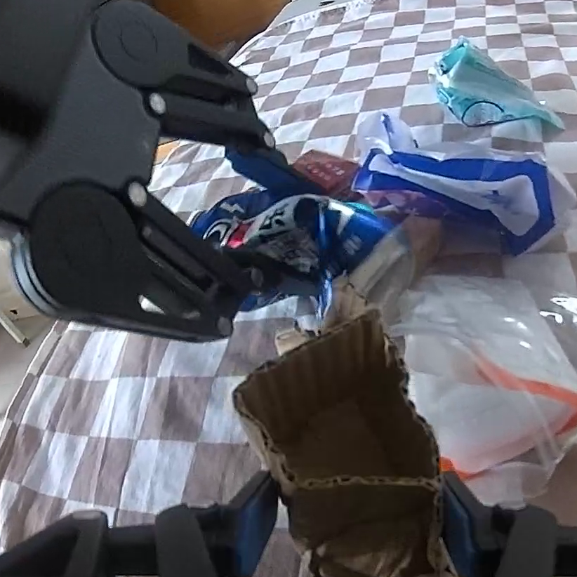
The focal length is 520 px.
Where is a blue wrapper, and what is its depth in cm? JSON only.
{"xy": [479, 93], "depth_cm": 32.6}
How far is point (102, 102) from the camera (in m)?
0.145
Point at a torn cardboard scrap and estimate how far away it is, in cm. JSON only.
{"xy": [327, 413], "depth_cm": 14.1}
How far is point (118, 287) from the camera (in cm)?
15.3
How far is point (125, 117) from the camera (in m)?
0.155
